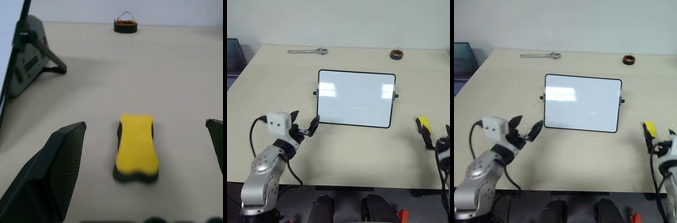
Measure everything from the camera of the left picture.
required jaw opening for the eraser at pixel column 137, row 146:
3 centimeters.
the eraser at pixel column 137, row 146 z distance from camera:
16 centimeters.
